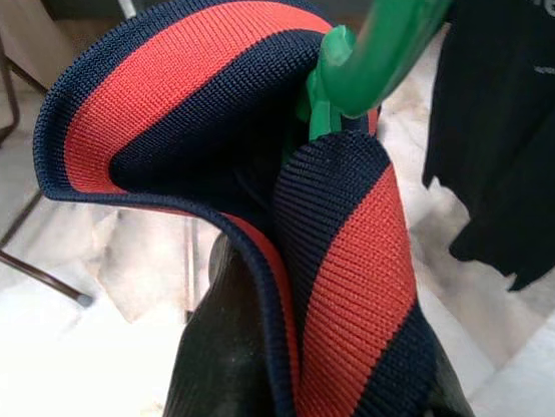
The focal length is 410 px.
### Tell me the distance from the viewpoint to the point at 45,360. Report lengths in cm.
79.8 cm

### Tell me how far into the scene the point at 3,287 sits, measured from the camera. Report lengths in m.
0.911 m

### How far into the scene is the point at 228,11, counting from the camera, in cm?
7.1 cm

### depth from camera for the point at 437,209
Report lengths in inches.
35.2 in

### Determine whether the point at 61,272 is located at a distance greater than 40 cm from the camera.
yes

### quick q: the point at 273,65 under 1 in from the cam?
no

